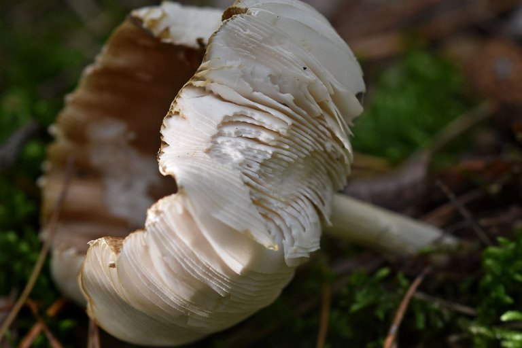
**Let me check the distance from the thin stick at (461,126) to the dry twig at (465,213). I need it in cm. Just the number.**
7.1

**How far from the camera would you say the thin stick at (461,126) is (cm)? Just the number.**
29.6

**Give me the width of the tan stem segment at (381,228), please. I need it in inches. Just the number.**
0.5

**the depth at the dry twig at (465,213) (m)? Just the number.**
0.233

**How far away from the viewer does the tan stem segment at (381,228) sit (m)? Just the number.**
0.234

